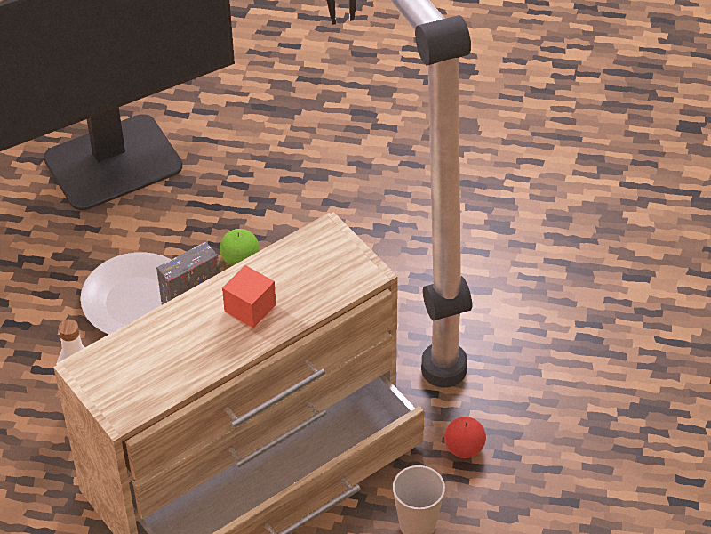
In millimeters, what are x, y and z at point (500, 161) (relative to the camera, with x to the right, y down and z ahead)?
(266, -193, 3427)

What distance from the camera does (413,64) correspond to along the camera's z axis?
3596mm

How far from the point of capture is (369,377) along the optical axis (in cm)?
294.5

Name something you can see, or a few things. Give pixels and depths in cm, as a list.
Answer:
- cup (418,498): 291.5 cm
- monitor (99,76): 325.9 cm

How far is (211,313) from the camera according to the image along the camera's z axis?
278.6 cm

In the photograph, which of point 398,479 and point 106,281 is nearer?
point 398,479

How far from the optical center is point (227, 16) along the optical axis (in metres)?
3.314

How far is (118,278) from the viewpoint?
324.4 cm

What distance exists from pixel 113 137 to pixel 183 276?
479mm

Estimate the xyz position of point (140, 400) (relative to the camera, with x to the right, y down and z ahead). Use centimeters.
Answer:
(-30.8, 19.2, 268.3)

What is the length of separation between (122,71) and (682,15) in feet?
3.723

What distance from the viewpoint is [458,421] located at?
9.770 feet

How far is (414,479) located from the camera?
2.883m

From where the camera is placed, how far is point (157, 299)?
321.6 centimetres

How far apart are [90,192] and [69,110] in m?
0.168

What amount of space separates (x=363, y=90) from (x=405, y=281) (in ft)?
1.572

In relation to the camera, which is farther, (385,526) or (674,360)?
(674,360)

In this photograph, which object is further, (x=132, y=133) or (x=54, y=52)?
(x=132, y=133)
